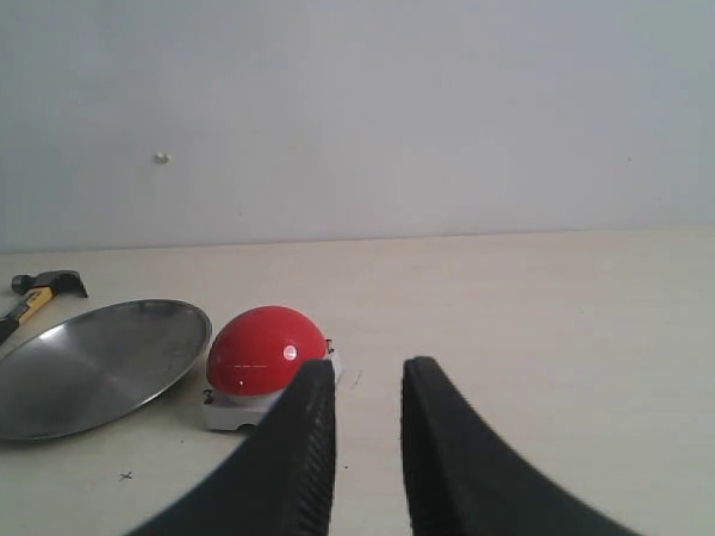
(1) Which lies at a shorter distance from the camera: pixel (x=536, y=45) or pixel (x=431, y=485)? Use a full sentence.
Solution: Of pixel (x=536, y=45) and pixel (x=431, y=485), nearest the camera position is pixel (x=431, y=485).
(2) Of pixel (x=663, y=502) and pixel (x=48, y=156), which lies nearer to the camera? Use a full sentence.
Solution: Between pixel (x=48, y=156) and pixel (x=663, y=502), the nearer to the camera turns out to be pixel (x=663, y=502).
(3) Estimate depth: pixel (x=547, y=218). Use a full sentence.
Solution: The z-distance from the camera to pixel (x=547, y=218) is 66.7 cm.
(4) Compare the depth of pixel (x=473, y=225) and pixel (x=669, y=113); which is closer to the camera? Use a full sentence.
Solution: Comparing pixel (x=473, y=225) and pixel (x=669, y=113), the smaller distance from the camera belongs to pixel (x=669, y=113).
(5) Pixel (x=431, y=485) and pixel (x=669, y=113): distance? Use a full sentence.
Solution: The distance from pixel (x=431, y=485) to pixel (x=669, y=113) is 60.6 cm.
